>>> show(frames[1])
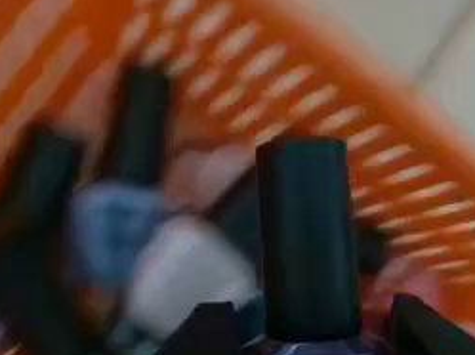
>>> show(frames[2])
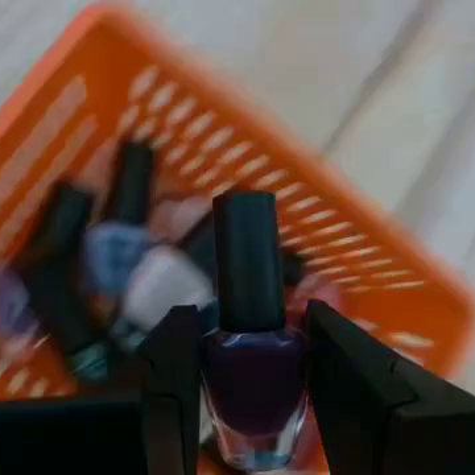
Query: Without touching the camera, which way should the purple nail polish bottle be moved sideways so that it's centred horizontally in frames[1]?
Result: Right.
